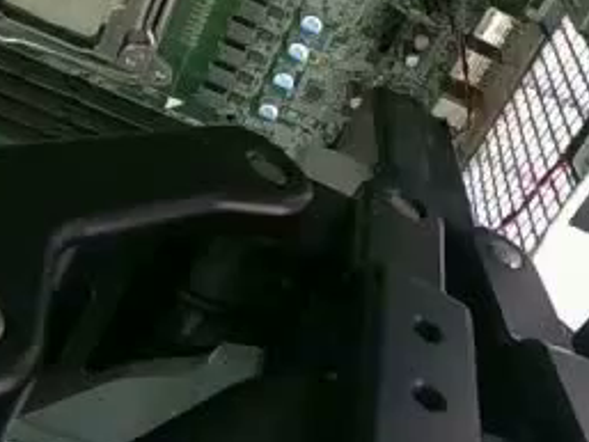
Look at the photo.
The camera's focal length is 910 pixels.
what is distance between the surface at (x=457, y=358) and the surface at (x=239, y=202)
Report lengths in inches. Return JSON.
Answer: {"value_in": 1.2}
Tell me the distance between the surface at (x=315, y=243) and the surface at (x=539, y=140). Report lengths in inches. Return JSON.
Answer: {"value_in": 7.2}
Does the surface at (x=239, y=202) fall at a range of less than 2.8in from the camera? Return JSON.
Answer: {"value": false}
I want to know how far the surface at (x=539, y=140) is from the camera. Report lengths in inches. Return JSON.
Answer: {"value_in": 11.0}
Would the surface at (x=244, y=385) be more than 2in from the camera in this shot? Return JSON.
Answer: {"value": true}
